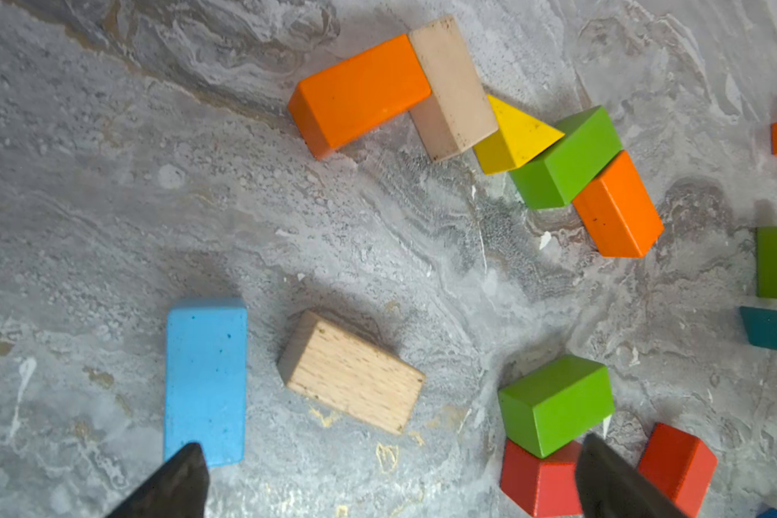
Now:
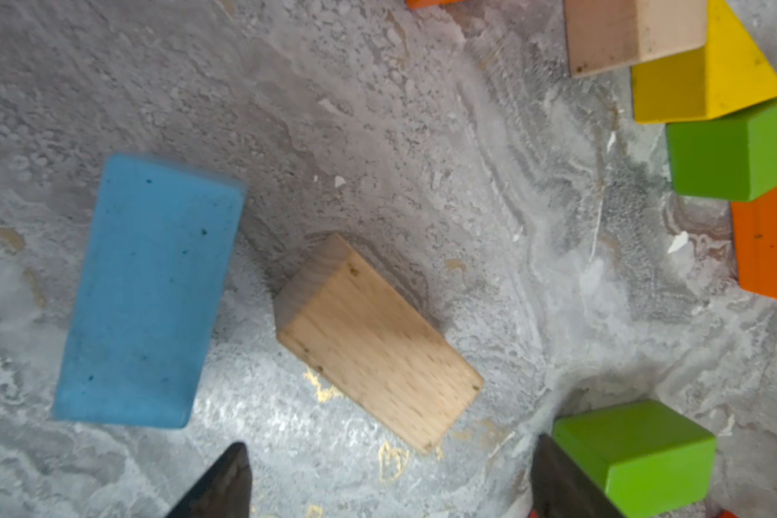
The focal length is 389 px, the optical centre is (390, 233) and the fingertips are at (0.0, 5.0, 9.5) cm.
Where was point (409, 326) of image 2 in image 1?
[365, 354]
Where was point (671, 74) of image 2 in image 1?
[490, 145]
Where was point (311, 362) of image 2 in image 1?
[310, 394]
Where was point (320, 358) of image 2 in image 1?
[315, 390]
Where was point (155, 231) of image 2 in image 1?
[202, 344]
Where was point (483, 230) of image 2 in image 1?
[404, 276]
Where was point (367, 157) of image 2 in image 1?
[314, 256]
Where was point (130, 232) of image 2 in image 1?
[188, 349]
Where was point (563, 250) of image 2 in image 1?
[464, 272]
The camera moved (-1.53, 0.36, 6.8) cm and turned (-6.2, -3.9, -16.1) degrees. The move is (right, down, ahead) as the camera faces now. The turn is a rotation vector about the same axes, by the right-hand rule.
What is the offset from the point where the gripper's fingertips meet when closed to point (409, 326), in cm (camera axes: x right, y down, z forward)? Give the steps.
In image 1: (365, 354)
Lens distortion: small
Without the rotation = (365, 354) rotated by (6.2, 3.9, 16.1) degrees = (366, 302)
Disparity in x = 366 - 409 = -43 px
Pixels from centre = 366 - 390 = -24 px
Depth = (focal length × move right - pixels from centre × move ahead) / disparity = (389 × (-1.53) - (-24) × 6.8) / (-43) = (-595.17 - (-163.2)) / (-43) = -431.97 / (-43) = 10.0 cm
Right of the camera = (x - centre x) × depth / focal length = (409 - 390) × 10.0 / 389 = 0.5 cm
Down from the camera = (y - centre y) × depth / focal length = (326 - 233) × 10.0 / 389 = 2.4 cm
From the fingertips = (right, down, depth) - fingertips = (0.5, 2.4, 10.0) - (0.0, 5.0, 9.5) = (0.5, -2.6, 0.5) cm
Between the fingers? no
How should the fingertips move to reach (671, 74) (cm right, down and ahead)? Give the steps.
In image 1: (490, 145)
Lens distortion: small
Without the rotation = (490, 145) rotated by (6.2, 3.9, 16.1) degrees = (549, 135)
Disparity in x = 549 - 671 = -122 px
Pixels from centre = 549 - 390 = 159 px
Depth = (focal length × move right - pixels from centre × move ahead) / disparity = (389 × (-1.53) - 159 × 6.8) / (-122) = (-595.17 - 1081.2) / (-122) = -1676.37 / (-122) = 13.7 cm
Right of the camera ≈ 9.9 cm
Down from the camera ≈ -5.3 cm
From the fingertips = (right, down, depth) - fingertips = (9.9, -5.3, 13.7) - (0.0, 5.0, 9.5) = (9.9, -10.3, 4.2) cm
Between the fingers? no
